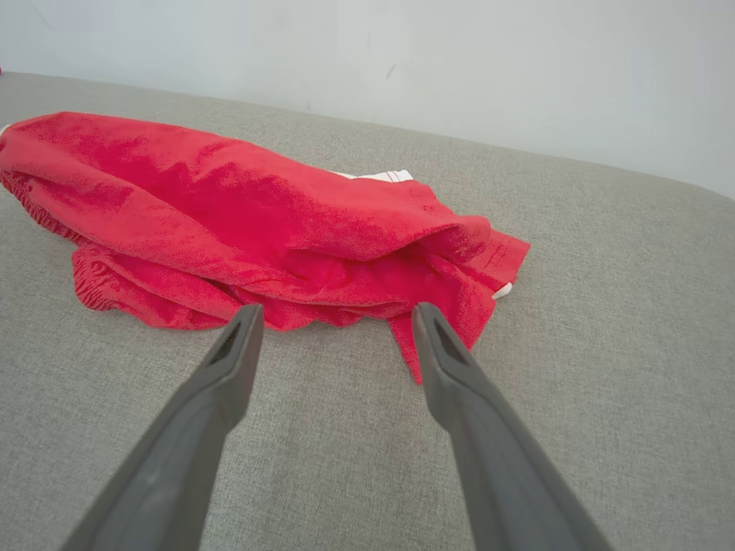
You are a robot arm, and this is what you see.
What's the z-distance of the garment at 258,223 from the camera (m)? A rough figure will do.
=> Approximately 0.20 m
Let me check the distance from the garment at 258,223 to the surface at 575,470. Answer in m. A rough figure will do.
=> Approximately 0.21 m
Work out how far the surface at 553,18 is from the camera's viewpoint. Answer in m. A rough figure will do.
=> Approximately 0.42 m
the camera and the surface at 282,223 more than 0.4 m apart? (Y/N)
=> N
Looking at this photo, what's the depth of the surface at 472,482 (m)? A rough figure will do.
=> Approximately 0.07 m
